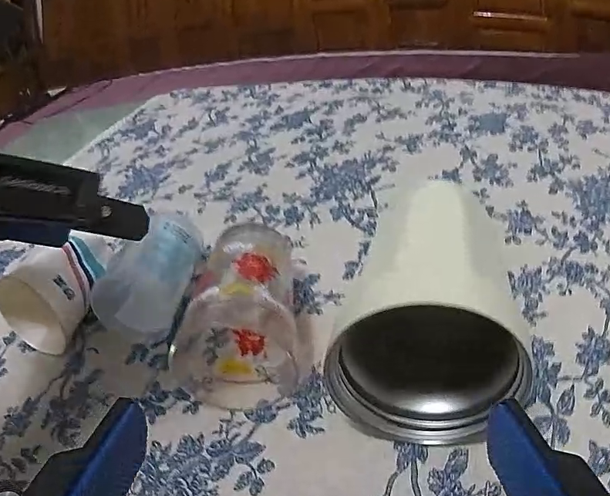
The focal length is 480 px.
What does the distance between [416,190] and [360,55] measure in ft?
3.345

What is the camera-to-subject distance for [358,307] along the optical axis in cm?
18.6

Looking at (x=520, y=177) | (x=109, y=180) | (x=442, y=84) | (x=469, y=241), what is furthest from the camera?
(x=442, y=84)

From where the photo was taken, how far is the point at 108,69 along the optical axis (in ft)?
5.331

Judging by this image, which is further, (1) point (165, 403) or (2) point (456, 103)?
(2) point (456, 103)

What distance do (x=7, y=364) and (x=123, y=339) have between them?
108 mm

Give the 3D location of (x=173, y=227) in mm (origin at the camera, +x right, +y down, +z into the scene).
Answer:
(-92, -15, 326)

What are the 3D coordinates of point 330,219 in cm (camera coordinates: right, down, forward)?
(2.0, -2.3, 38.0)

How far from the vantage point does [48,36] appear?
167.7 cm

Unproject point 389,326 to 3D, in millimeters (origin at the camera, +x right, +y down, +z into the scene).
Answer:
(40, 37, 220)

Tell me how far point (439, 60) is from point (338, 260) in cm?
88.0

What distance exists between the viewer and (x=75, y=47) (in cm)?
164.8

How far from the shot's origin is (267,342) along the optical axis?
286 millimetres

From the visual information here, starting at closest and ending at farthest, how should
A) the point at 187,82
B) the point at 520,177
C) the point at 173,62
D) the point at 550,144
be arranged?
the point at 520,177 < the point at 550,144 < the point at 187,82 < the point at 173,62

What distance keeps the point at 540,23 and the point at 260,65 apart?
30.11 inches

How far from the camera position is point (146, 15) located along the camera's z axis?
57.92 inches

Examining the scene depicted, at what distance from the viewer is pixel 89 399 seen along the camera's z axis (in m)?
0.272

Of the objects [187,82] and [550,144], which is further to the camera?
[187,82]

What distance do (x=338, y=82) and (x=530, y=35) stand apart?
28.19 inches

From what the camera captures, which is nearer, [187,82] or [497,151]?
[497,151]

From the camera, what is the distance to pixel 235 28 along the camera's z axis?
1371mm

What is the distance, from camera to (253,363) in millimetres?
274

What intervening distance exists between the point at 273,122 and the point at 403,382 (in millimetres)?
422
